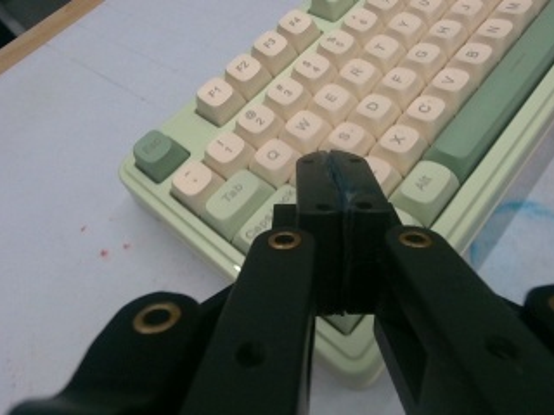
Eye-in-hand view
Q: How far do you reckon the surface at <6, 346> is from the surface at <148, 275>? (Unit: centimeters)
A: 7.0 cm.
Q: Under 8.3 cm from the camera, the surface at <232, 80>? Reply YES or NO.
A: NO.
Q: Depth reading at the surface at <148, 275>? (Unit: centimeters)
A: 17.8 cm.
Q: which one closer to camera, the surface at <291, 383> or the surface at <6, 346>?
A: The surface at <291, 383>.
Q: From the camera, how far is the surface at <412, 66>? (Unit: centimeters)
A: 16.3 cm.
